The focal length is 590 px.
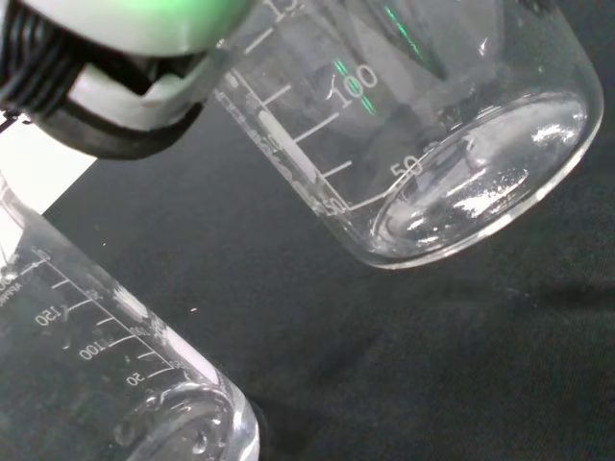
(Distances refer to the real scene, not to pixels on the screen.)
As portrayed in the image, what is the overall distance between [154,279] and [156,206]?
98 mm

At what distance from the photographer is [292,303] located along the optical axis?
0.211 m

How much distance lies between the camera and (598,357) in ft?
0.425

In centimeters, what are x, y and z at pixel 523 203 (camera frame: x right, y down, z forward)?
(6.4, -0.9, 17.8)

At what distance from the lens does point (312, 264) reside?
223 millimetres

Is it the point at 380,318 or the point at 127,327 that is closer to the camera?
the point at 127,327

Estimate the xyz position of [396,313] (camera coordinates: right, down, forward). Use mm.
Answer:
(26, 25, 176)

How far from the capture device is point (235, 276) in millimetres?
250

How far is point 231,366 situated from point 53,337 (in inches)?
3.26

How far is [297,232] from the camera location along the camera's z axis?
248 mm

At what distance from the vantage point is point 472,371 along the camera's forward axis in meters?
0.146

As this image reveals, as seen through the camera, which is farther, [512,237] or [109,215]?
[109,215]

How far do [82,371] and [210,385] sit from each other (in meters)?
0.034

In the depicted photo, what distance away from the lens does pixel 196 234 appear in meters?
0.308

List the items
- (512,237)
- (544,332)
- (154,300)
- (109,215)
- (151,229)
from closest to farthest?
(544,332), (512,237), (154,300), (151,229), (109,215)

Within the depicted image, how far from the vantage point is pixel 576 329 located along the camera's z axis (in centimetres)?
13.8

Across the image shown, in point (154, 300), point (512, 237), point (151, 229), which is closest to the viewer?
point (512, 237)

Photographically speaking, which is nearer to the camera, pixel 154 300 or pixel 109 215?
pixel 154 300

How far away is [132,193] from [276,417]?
0.982 ft

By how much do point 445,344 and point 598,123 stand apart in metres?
0.090

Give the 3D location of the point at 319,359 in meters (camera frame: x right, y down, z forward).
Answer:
(0.003, 0.040, 0.181)

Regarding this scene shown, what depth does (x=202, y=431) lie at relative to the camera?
0.150 metres

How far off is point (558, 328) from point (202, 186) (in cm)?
25.6
